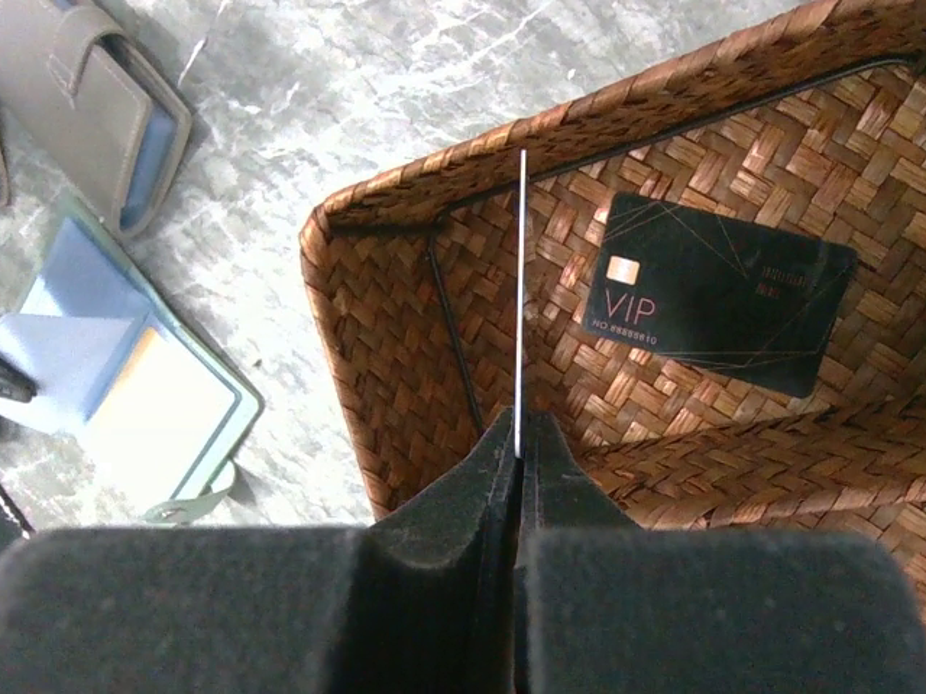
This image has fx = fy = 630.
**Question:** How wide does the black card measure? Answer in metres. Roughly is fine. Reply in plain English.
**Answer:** Best guess: 0.05 m.

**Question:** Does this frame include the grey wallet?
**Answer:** yep

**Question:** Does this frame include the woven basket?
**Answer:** yep

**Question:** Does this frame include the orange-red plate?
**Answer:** nope

